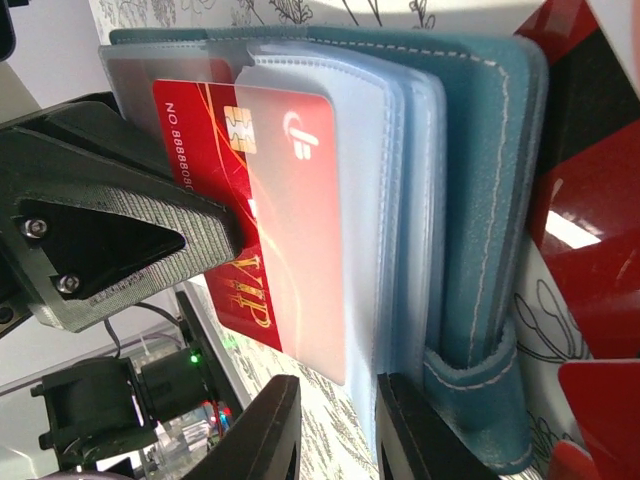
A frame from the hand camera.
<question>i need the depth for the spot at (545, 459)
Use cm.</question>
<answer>7.3</answer>
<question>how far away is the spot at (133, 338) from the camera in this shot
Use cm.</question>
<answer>77.4</answer>
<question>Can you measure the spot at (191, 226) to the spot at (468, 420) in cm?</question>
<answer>8.5</answer>
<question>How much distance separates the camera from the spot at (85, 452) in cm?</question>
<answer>37.0</answer>
